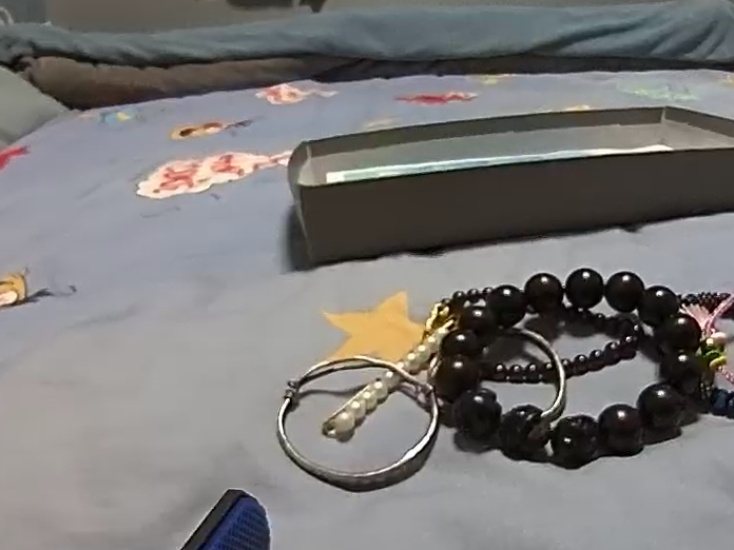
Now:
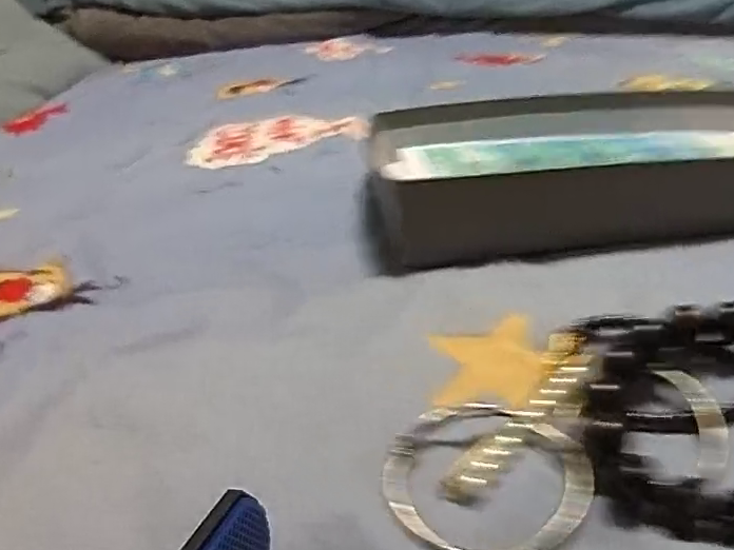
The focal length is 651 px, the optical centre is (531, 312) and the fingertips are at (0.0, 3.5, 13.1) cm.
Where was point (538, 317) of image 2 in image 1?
[418, 294]
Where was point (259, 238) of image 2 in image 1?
[195, 250]
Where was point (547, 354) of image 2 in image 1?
[425, 323]
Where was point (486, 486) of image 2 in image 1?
[360, 423]
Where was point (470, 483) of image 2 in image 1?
[347, 420]
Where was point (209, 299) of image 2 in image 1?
[145, 291]
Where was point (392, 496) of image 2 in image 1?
[283, 432]
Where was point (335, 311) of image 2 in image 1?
[250, 297]
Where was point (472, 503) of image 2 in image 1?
[348, 437]
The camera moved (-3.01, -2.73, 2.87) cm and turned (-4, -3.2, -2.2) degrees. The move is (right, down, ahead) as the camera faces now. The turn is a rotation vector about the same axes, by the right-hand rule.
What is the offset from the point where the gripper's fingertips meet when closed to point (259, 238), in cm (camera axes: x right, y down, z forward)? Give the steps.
Same point in image 1: (195, 250)
Lens distortion: too large to triangulate
Depth ~ 29.8 cm
Right of the camera ~ -13.3 cm
Down from the camera ~ -3.6 cm
Offset = (right, down, depth) - fingertips = (-13.3, -3.6, 29.8) - (0.0, 3.5, 13.1) = (-13.3, -7.1, 16.7) cm
Between the fingers? no
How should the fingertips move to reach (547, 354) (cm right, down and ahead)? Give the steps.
Same point in image 1: (425, 323)
Lens distortion: small
Without the rotation = (425, 323) rotated by (4, 3.2, 2.2) degrees = (462, 274)
Disparity in x = 462 - 547 = -85 px
Pixels from centre = 462 - 531 = -69 px
Depth = (focal length * move right - pixels from centre * move ahead) / disparity = (651 * (-3.01) - (-69) * 2.87) / (-85) = (-1959.51 - (-198.03)) / (-85) = -1761.48 / (-85) = 20.7 cm
Right of the camera = (x - centre x) * depth / focal length = (547 - 531) * 20.7 / 651 = 0.5 cm
Down from the camera = (y - centre y) * depth / focal length = (354 - 312) * 20.7 / 651 = 1.3 cm
Offset = (right, down, depth) - fingertips = (0.5, 1.3, 20.7) - (0.0, 3.5, 13.1) = (0.5, -2.2, 7.6) cm
Between the fingers? no
